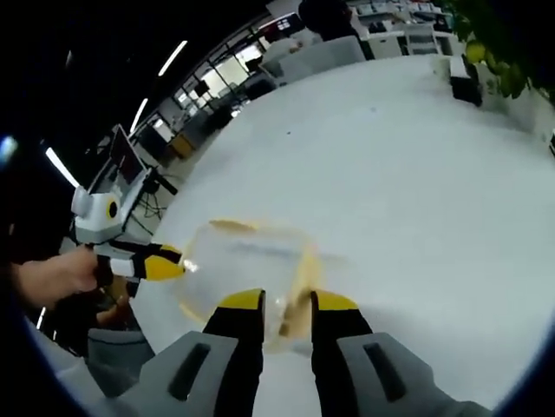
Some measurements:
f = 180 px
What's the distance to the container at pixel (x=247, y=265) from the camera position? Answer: 0.25 metres
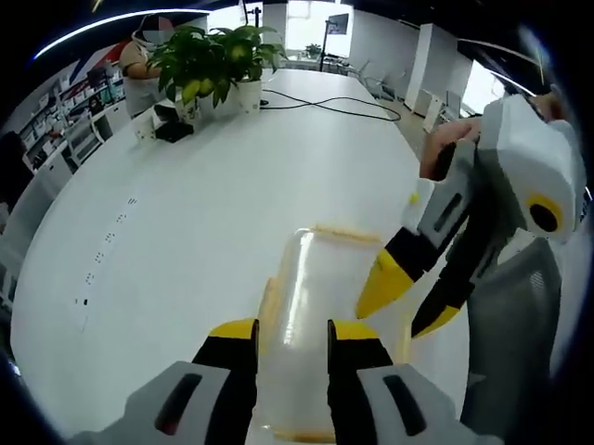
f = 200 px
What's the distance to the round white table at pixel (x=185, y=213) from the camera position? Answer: 0.27 metres
